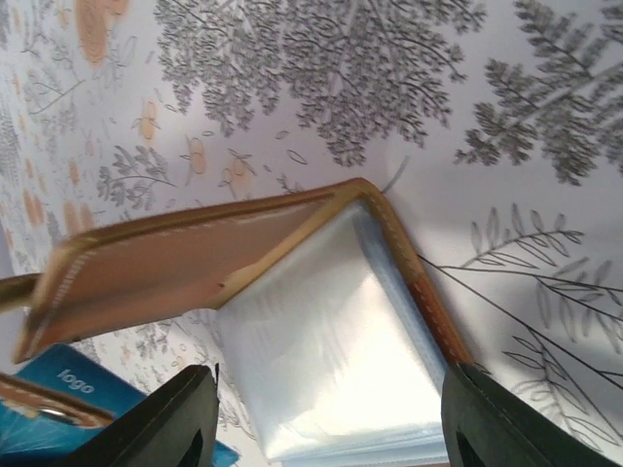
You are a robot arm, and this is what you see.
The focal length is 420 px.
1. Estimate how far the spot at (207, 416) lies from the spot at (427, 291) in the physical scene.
About 6.0 cm.
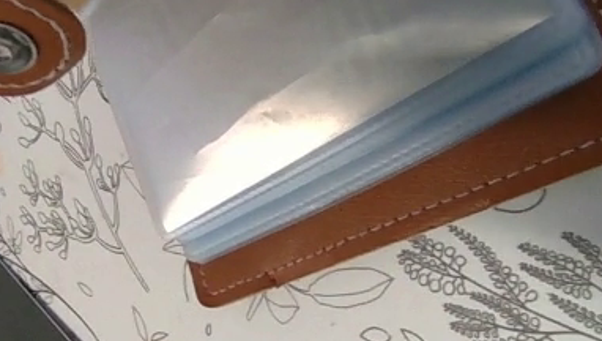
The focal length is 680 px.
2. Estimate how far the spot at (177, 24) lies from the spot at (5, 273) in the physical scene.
About 12.7 cm.
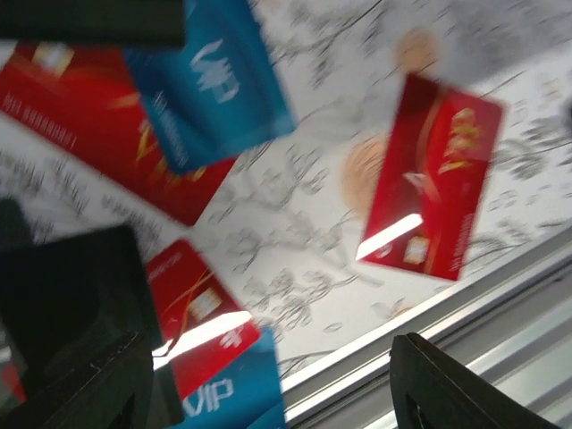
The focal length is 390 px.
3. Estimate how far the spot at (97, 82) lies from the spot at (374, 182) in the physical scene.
About 11.6 cm.
